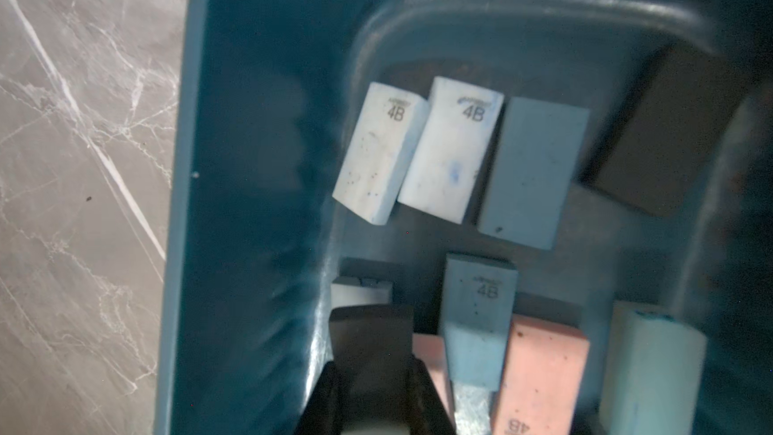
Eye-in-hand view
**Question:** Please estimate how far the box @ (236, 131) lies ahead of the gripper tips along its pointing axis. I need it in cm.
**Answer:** 1.5 centimeters

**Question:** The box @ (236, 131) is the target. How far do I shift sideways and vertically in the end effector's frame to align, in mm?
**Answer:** Left: 37 millimeters; up: 69 millimeters

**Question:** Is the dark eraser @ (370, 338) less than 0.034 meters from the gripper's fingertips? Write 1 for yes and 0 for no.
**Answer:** 1

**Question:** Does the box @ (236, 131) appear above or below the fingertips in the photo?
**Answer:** Above

